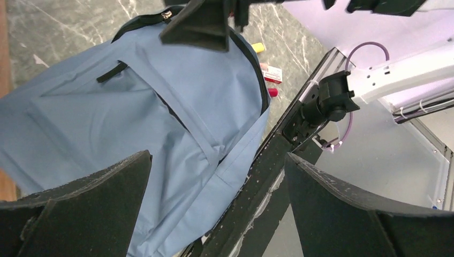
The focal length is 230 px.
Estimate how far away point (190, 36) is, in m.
0.258
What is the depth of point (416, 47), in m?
0.601
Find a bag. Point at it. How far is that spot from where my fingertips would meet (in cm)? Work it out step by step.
Where the fingertips would meet: at (216, 157), depth ≈ 14.9 cm
Bag: at (169, 100), depth ≈ 33.9 cm
Forward = object depth - fingertip depth = 33.9 - 14.9 = 19.0 cm
Right of the fingertips ≈ -7.7 cm
Down from the fingertips ≈ -6.1 cm
Total distance = √(forward² + right² + down²) = √(19.0² + (-7.7)² + (-6.1)²) = 21.4 cm
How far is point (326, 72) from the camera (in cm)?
67.3
